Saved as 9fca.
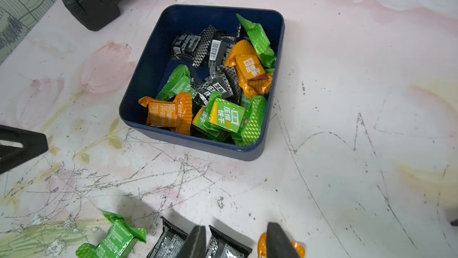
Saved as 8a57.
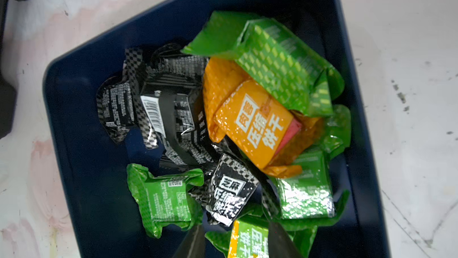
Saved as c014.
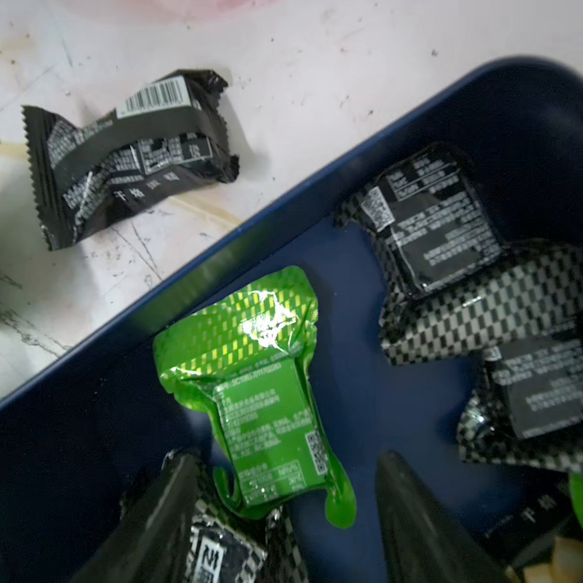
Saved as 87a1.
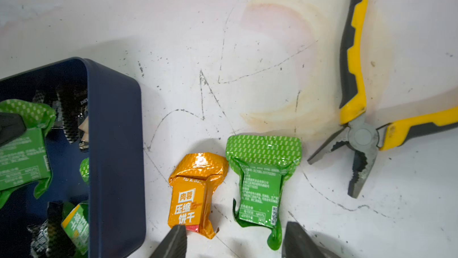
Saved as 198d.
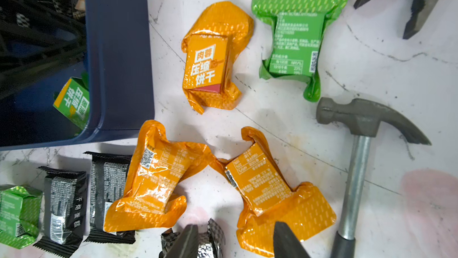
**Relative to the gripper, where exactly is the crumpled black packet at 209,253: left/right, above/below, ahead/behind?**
2.0 centimeters left, 5.9 centimeters down, 2.8 centimeters forward

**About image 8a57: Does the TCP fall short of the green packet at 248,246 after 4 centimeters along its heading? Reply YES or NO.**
NO

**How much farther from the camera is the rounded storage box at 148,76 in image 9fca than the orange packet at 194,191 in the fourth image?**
10.6 centimeters

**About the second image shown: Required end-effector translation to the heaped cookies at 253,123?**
1.0 centimeters right, 4.3 centimeters up, 3.1 centimeters forward

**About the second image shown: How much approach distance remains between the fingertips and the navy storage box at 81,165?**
about 5.2 centimeters

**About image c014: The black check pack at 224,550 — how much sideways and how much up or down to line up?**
2.0 centimeters left, 3.7 centimeters down

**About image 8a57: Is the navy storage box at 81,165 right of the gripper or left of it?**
left

